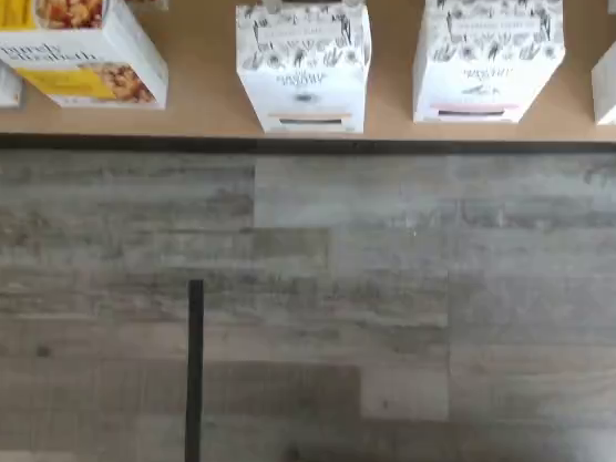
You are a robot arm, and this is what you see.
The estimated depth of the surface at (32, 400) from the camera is 842 mm.
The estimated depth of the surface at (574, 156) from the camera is 841 mm.
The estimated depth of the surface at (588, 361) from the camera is 795 mm.
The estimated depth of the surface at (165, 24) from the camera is 837 mm.
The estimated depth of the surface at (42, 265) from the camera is 872 mm.
